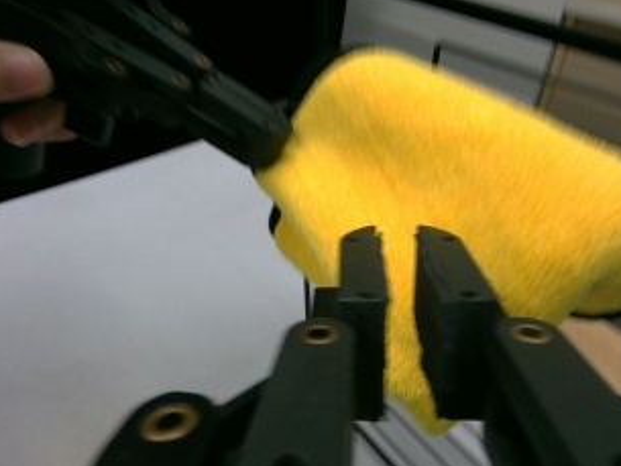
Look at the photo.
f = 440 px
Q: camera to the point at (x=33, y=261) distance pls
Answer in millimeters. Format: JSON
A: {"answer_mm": 507}
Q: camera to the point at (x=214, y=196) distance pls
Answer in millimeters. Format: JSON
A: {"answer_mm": 600}
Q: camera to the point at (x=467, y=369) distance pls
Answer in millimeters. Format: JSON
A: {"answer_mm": 75}
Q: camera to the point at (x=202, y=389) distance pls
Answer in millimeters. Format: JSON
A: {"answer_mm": 383}
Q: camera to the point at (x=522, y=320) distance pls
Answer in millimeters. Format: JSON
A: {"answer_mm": 70}
